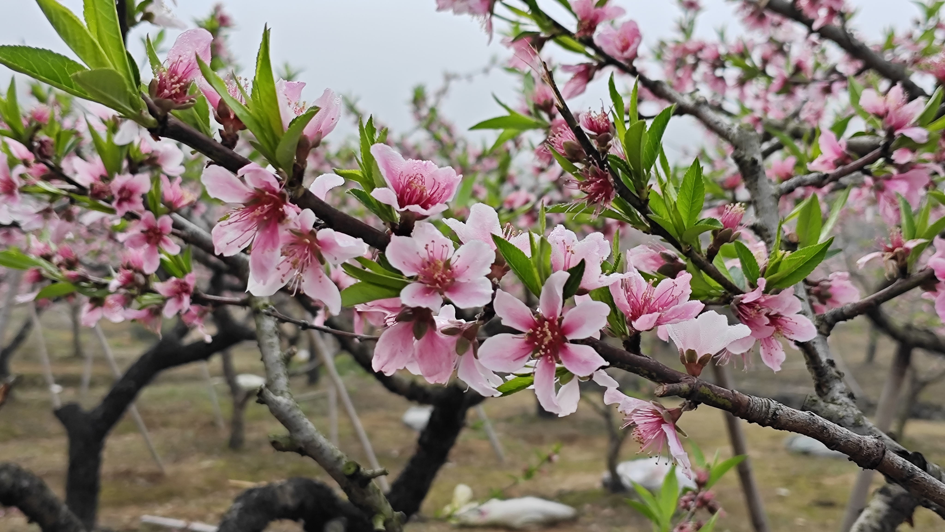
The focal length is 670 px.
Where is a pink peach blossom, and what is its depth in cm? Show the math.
Location: (547, 342)
Endpoints: (502, 291), (575, 408)
Size in pixels = √((575 - 502)² + (408 - 291)²) = 138 px
Physical size ≈ 4.2 cm
Depth = focal length · physical size / size in pixels = 670 · 4.2 / 138 = 20.4 cm
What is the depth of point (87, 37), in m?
0.199
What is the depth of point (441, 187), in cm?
20.9
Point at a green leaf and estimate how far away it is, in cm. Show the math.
Location: (267, 94)
Endpoints: (263, 29), (273, 147)
Size in pixels = √((273 - 263)² + (147 - 29)²) = 118 px
Physical size ≈ 3.5 cm
Depth = focal length · physical size / size in pixels = 670 · 3.5 / 118 = 19.9 cm
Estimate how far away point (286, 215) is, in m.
0.205
